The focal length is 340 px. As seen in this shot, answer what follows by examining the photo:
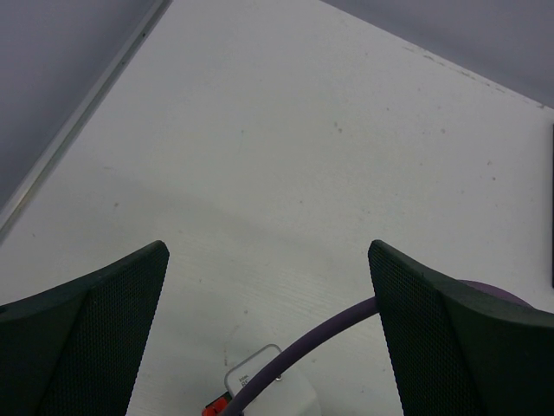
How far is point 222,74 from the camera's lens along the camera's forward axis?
47.5 cm

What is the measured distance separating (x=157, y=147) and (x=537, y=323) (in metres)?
0.420

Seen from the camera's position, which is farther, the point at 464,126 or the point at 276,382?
the point at 464,126

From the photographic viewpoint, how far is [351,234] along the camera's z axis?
433mm

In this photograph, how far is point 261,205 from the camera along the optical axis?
420mm

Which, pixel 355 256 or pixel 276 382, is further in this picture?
pixel 355 256

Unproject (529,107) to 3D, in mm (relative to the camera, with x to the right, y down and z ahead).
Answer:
(442, -184, 597)

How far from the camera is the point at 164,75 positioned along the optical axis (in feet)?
1.489

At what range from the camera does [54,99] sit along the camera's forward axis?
0.410 metres

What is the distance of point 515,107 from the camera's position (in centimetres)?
58.9

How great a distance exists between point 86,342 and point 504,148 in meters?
0.635

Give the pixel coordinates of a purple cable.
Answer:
(338, 323)

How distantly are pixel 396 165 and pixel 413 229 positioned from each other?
0.095 m

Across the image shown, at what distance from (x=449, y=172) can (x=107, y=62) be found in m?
0.514

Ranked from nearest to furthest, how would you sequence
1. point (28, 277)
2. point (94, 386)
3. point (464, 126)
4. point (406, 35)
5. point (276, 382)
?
1. point (94, 386)
2. point (276, 382)
3. point (28, 277)
4. point (464, 126)
5. point (406, 35)

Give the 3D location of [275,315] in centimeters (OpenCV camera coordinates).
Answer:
(-0.8, 11.8, 37.9)

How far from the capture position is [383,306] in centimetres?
13.2

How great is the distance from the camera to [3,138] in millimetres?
360
